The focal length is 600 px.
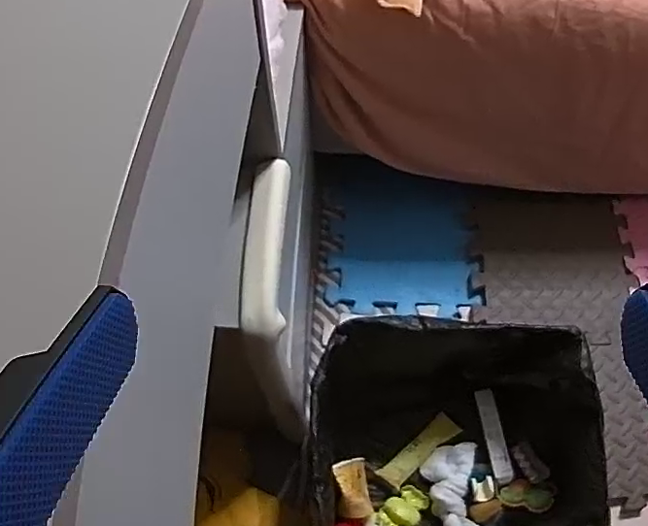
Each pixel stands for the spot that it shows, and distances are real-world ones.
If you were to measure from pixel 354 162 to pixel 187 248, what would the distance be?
0.858m

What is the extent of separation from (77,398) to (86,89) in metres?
0.177

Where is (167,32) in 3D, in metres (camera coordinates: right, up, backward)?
(-0.073, 0.102, -0.251)

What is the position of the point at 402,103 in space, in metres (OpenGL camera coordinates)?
(0.117, 0.238, -0.868)

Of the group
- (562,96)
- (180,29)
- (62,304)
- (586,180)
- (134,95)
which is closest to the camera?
(62,304)

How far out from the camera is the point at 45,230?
20.1cm

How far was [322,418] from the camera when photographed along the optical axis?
71.3 cm

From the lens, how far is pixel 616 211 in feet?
3.440

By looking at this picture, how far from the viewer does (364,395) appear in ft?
2.737

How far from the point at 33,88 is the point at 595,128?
878 millimetres

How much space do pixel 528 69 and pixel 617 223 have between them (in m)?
0.411

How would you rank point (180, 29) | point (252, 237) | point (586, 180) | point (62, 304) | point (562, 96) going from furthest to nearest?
1. point (586, 180)
2. point (562, 96)
3. point (252, 237)
4. point (180, 29)
5. point (62, 304)

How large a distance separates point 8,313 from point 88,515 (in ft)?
0.237

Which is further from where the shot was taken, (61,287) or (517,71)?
(517,71)

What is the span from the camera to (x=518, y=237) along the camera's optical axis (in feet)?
3.408

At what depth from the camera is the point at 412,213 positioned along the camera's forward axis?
1.079 m

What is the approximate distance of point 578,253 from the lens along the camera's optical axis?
101.4cm

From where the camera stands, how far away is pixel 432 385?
2.787 feet

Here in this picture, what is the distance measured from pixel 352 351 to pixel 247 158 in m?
0.294

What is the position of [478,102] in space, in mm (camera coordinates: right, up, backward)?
(233, 239, -859)

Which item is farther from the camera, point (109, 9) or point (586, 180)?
point (586, 180)

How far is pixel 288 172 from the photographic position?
60.8cm

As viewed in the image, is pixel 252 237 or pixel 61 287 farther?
pixel 252 237
